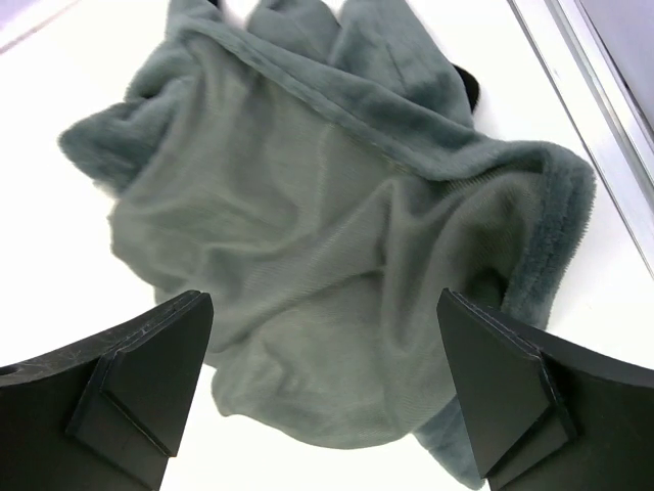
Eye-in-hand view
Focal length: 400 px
more distant: the metal edge strip near (603, 113) or the surface at (112, 63):
the surface at (112, 63)
the surface at (165, 291) camera distance:
278 millimetres
distance the metal edge strip near (603, 113) to the surface at (165, 291):
358 millimetres
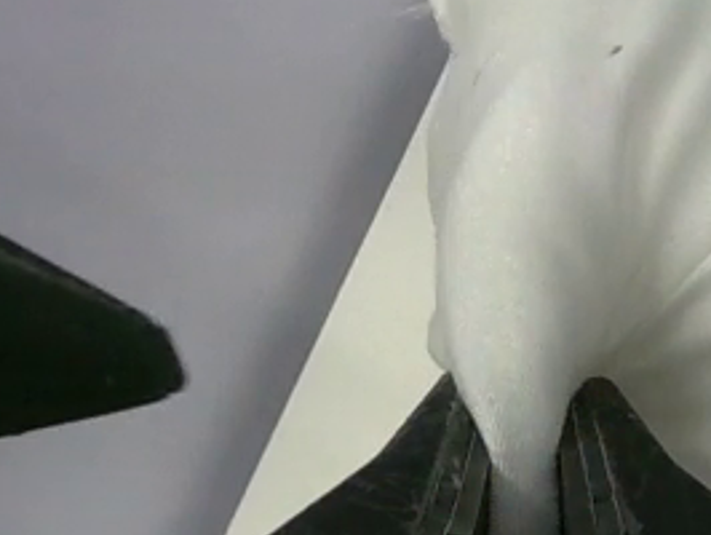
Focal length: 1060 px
more distant: the surface at (402, 33) or the pillow near (616, 127):
the surface at (402, 33)
the surface at (33, 338) camera distance:
181 millimetres
distance the pillow near (616, 127) to the surface at (33, 338):
102 millimetres
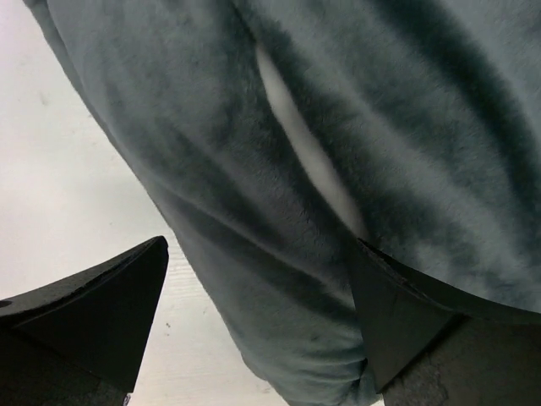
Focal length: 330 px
more distant: the surface at (69, 326) or the surface at (332, 65):
the surface at (332, 65)
the surface at (208, 48) camera distance:
145 millimetres
distance the surface at (102, 374) to the white pillow near (310, 152):
112 millimetres
